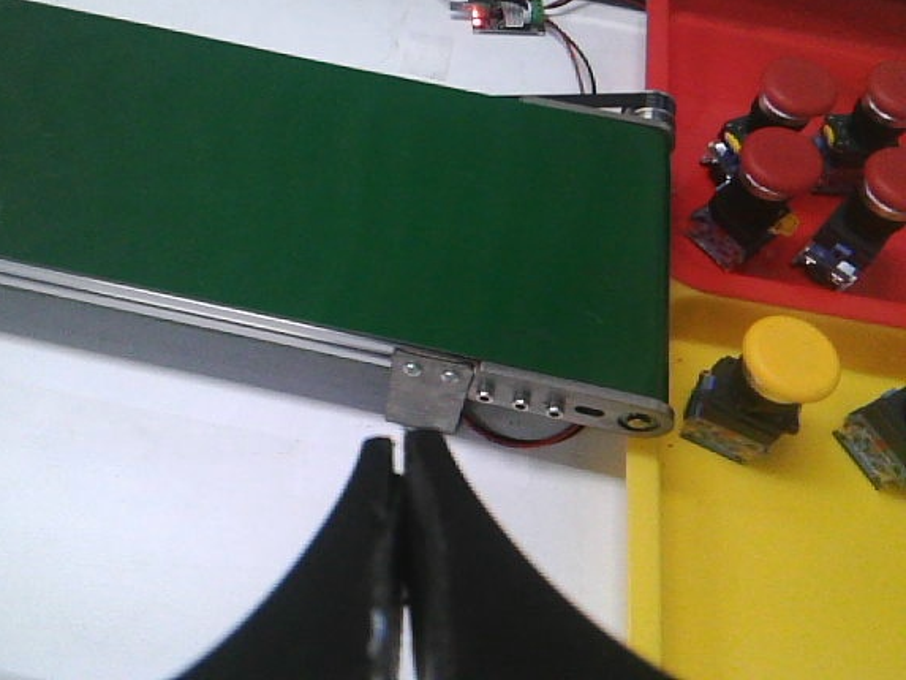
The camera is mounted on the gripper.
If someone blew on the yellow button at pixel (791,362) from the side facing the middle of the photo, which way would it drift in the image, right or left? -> right
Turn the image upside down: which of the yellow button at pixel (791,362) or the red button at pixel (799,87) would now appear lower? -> the red button
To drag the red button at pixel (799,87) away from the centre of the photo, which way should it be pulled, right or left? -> right
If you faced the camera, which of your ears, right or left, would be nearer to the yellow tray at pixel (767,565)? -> left
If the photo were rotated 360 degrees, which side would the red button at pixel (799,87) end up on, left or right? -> right
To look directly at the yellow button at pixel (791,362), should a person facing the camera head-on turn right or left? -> left
